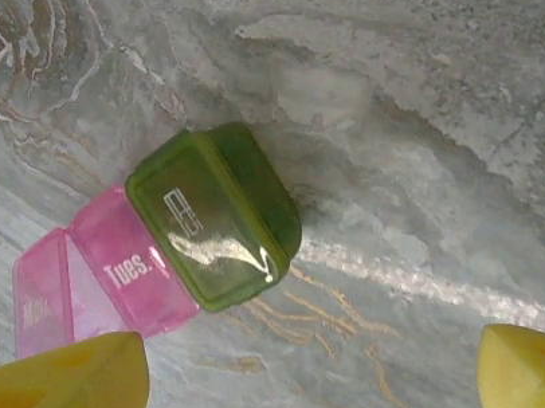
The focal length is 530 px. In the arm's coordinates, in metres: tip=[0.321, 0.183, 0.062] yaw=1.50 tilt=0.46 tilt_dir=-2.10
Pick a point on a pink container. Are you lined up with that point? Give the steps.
Pink container: pixel (97, 278)
Where the gripper would land: (383, 252)
Error right in the picture ≈ -0.075 m
Error up in the picture ≈ -0.009 m
Picture right, in the arm's axes = (cos(yaw), sin(yaw)) = (cos(1.50), sin(1.50)) = (0.071, 0.997)
Picture up, in the arm's axes = (-sin(yaw), cos(yaw)) = (-0.997, 0.071)
Move = error right × picture right + error up × picture up = -0.075 × (0.071, 0.997) + (-0.009) × (-0.997, 0.071) = (0.004, -0.075) m
New position = tip + move = (0.321, 0.183) + (0.004, -0.075) = (0.325, 0.108) m
Distance to move = √(0.004² + (-0.075)²) = 0.075 m
Lined up (within 0.02 m)? 0.075 ≥ 0.02, so no
